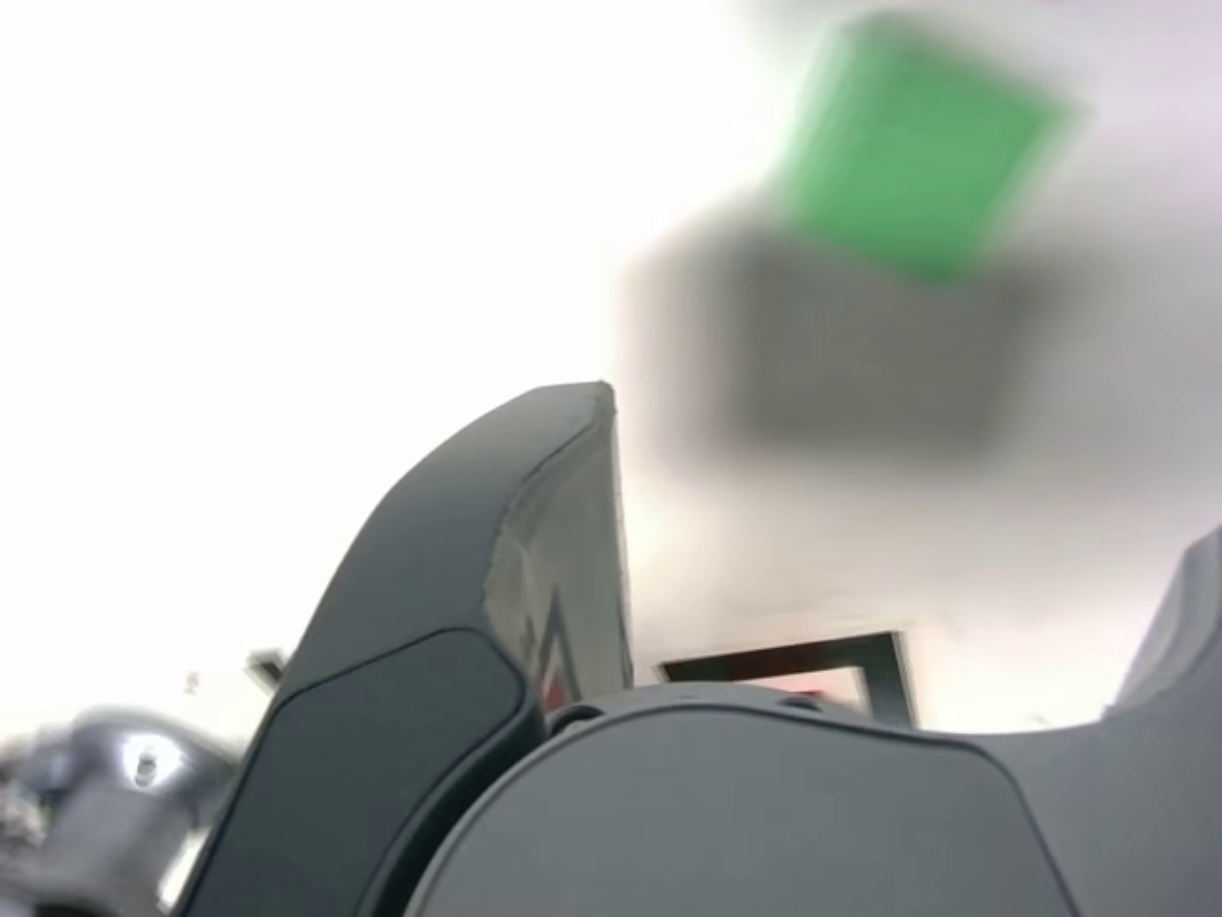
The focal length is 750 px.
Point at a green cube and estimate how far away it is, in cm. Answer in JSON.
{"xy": [913, 153], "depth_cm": 18.4}
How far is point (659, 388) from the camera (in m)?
0.234
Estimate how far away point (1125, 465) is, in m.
0.229
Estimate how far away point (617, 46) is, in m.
0.179
